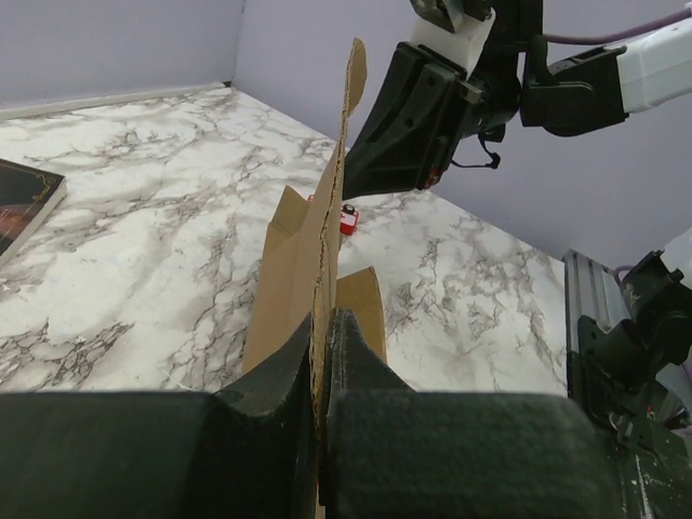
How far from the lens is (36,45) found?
51.5 centimetres

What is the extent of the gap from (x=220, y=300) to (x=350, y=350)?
0.309 m

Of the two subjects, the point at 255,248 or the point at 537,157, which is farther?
the point at 537,157

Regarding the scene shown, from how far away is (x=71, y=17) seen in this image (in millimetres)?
535

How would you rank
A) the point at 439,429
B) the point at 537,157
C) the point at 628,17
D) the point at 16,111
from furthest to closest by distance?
the point at 537,157 > the point at 628,17 > the point at 16,111 > the point at 439,429

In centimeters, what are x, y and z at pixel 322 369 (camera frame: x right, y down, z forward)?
(-0.6, 2.3, 9.3)

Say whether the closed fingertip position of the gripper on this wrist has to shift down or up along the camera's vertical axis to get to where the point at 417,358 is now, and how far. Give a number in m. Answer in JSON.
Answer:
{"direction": "down", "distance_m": 0.074}

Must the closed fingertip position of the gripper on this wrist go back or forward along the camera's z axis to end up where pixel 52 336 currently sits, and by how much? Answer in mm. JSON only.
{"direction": "forward", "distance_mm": 154}

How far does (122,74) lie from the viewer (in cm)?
64.3

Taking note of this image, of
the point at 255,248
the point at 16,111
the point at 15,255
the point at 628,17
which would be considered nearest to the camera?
the point at 15,255

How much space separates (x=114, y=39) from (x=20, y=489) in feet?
2.408

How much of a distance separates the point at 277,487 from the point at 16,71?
657 millimetres

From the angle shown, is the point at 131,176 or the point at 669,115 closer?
the point at 131,176

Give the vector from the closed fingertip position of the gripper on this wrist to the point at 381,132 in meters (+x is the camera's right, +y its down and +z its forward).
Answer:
(0.031, -0.122, 0.181)

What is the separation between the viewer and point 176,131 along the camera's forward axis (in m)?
0.609

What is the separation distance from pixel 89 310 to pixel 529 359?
1.450 feet

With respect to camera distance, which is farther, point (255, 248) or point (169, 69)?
point (169, 69)

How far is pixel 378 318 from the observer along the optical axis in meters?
0.349

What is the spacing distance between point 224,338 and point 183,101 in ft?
1.672

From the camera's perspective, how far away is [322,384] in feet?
0.292

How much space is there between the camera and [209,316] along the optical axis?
1.208ft

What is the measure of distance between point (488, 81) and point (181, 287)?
1.068 ft

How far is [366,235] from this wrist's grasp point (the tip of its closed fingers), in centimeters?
42.2

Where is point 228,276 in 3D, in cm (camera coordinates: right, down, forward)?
(-11.9, 1.1, 41.5)

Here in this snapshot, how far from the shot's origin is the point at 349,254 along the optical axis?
518 mm

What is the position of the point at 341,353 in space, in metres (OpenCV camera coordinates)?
(-0.002, 0.021, 0.100)

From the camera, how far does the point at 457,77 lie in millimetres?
303
